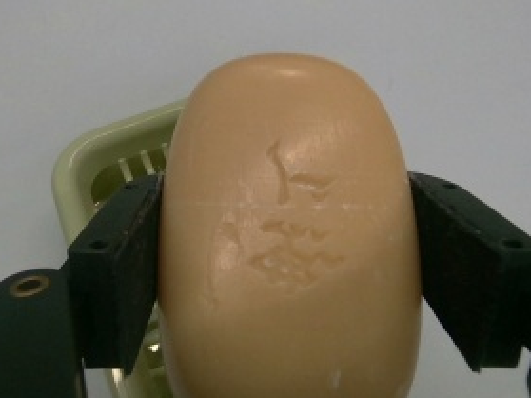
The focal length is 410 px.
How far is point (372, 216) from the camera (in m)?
0.079
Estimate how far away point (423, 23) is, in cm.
22.8
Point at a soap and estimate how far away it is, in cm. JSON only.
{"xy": [290, 275], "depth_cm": 7.4}
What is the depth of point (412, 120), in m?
0.195
